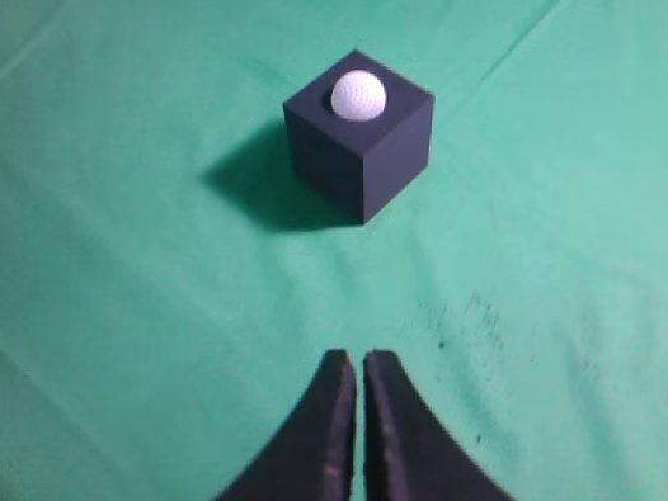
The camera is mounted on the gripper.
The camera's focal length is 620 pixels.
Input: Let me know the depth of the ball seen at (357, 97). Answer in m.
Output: It's 0.436 meters away.
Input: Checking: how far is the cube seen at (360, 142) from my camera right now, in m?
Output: Roughly 0.428 meters from the viewpoint.
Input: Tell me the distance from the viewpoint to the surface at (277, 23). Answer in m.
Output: Approximately 0.632 meters.
